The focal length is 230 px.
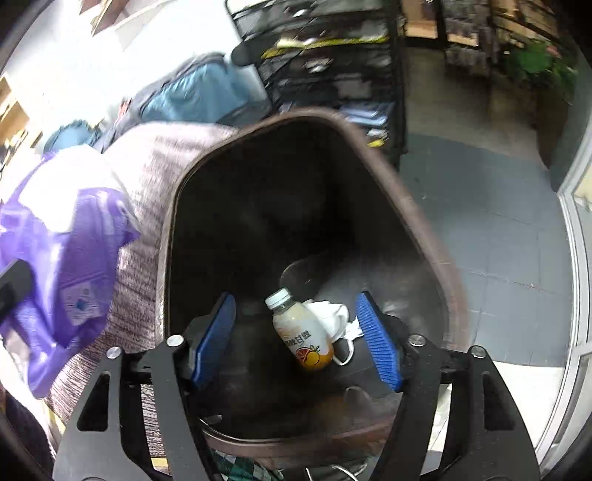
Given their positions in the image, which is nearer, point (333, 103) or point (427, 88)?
point (333, 103)

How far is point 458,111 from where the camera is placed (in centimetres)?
112.3

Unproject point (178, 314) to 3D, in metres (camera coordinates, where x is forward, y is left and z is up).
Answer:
(0.170, 0.103, -0.065)

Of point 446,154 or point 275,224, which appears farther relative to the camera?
point 446,154

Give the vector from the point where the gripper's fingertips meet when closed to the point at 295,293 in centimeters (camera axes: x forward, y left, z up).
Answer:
(30.6, 0.4, -6.8)

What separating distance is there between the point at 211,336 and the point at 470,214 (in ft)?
3.34

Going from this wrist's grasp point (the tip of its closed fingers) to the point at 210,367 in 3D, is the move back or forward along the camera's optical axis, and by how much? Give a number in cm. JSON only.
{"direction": "back", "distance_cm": 5.5}

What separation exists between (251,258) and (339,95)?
17.04 inches

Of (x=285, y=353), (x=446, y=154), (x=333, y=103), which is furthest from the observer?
(x=446, y=154)

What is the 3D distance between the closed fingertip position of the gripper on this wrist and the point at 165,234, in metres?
0.15

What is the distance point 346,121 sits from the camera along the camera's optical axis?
7.70 inches

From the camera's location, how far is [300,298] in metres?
0.43

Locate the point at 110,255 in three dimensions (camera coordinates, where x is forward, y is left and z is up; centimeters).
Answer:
(14.6, 15.9, -1.4)

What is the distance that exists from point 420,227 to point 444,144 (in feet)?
4.08

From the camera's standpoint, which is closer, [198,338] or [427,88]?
[198,338]

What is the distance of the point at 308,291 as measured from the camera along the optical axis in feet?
1.41

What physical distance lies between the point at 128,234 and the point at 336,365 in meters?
0.34

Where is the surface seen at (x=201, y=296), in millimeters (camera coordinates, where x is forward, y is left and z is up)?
(216, 100, -59)

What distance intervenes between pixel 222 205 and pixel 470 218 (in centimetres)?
93.2

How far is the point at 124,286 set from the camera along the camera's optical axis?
15.2 cm

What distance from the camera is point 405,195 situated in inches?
5.45

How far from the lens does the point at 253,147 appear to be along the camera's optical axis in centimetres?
25.4

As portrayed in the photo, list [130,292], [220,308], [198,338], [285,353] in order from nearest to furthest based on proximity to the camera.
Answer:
[198,338] < [220,308] < [130,292] < [285,353]

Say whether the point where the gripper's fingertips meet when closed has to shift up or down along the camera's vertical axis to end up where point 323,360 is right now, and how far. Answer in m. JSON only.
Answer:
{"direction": "down", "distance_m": 0.153}

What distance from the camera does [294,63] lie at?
429mm

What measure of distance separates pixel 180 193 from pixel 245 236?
140 millimetres

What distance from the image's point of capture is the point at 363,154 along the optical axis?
0.17m
